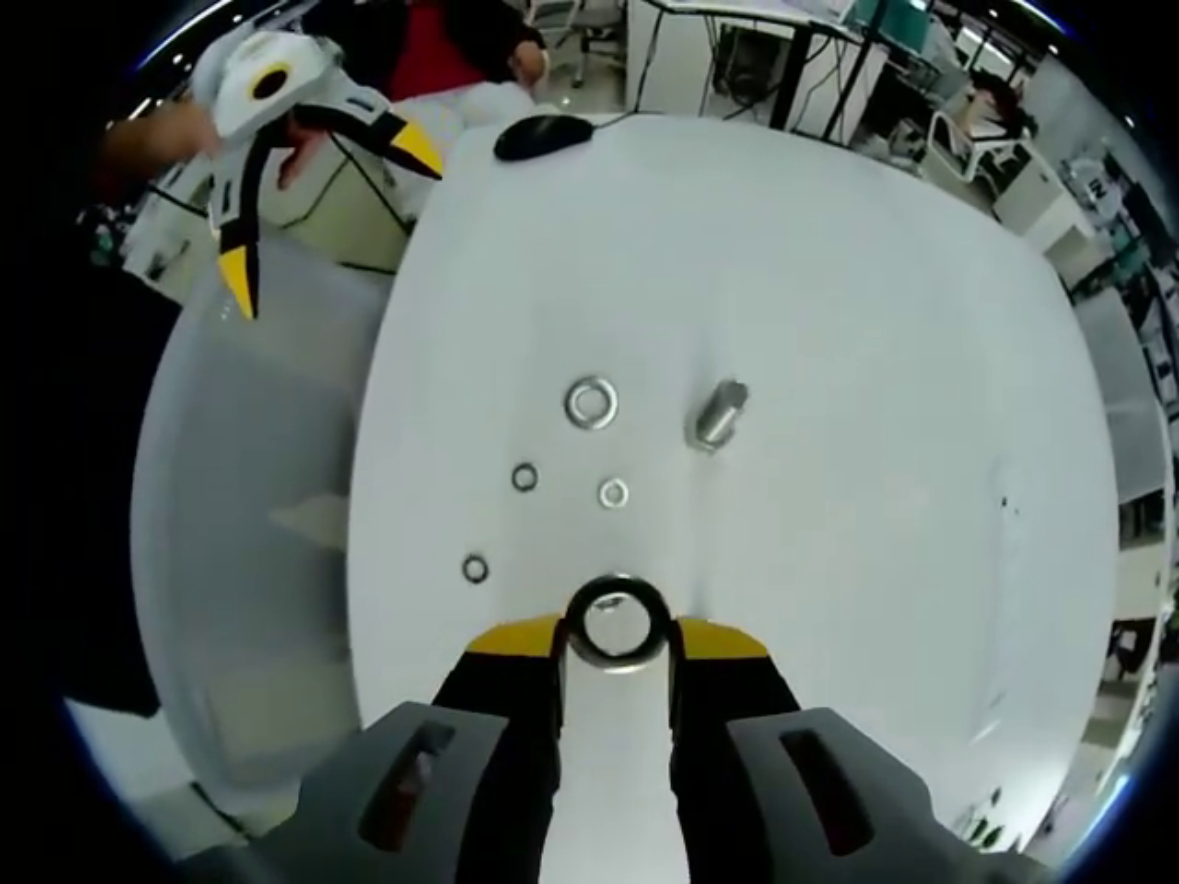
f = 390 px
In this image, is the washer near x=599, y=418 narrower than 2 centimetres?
no
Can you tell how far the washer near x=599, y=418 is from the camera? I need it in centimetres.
25.7 centimetres
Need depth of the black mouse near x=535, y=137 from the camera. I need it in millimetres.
309 millimetres
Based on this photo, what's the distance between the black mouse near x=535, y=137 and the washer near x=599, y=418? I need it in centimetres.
32.0 centimetres
